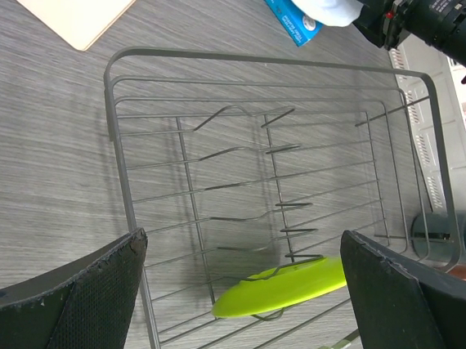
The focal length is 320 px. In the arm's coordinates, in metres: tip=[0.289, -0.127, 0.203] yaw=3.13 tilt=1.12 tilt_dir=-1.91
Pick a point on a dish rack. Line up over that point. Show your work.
Dish rack: pixel (252, 157)
Where the gripper would land: (138, 240)
Error right in the image ≈ 0.125 m
Error up in the image ≈ 0.098 m
Image right, in the arm's axes = (cos(yaw), sin(yaw)) = (cos(3.13), sin(3.13)) = (-1.000, 0.012)
Image up, in the arm's axes = (-sin(yaw), cos(yaw)) = (-0.012, -1.000)
Move = error right × image right + error up × image up = 0.125 × (-1.000, 0.012) + 0.098 × (-0.012, -1.000) = (-0.126, -0.097) m
Target = tip + move = (0.289, -0.127) + (-0.126, -0.097) = (0.163, -0.224) m
Length of the move = √((-0.126)² + (-0.097)²) = 0.159 m
Lined up before the move (within 0.02 m)? 0.159 ≥ 0.02, so no
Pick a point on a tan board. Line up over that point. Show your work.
Tan board: pixel (79, 20)
Where the gripper would land: (138, 240)
Error right in the image ≈ -0.065 m
Error up in the image ≈ 0.195 m
Image right, in the arm's axes = (cos(yaw), sin(yaw)) = (cos(3.13), sin(3.13)) = (-1.000, 0.012)
Image up, in the arm's axes = (-sin(yaw), cos(yaw)) = (-0.012, -1.000)
Move = error right × image right + error up × image up = -0.065 × (-1.000, 0.012) + 0.195 × (-0.012, -1.000) = (0.063, -0.196) m
Target = tip + move = (0.289, -0.127) + (0.063, -0.196) = (0.352, -0.323) m
Length of the move = √(0.063² + (-0.196)²) = 0.206 m
Lined up before the move (within 0.02 m)? 0.206 ≥ 0.02, so no
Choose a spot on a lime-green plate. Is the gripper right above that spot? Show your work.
Lime-green plate: pixel (296, 284)
Where the gripper would land: (138, 240)
Error right in the image ≈ 0.086 m
Error up in the image ≈ -0.034 m
Image right, in the arm's axes = (cos(yaw), sin(yaw)) = (cos(3.13), sin(3.13)) = (-1.000, 0.012)
Image up, in the arm's axes = (-sin(yaw), cos(yaw)) = (-0.012, -1.000)
Move = error right × image right + error up × image up = 0.086 × (-1.000, 0.012) + (-0.034) × (-0.012, -1.000) = (-0.086, 0.035) m
Target = tip + move = (0.289, -0.127) + (-0.086, 0.035) = (0.203, -0.092) m
Length of the move = √((-0.086)² + 0.035²) = 0.093 m
Lined up (within 0.02 m)? 0.093 ≥ 0.02, so no
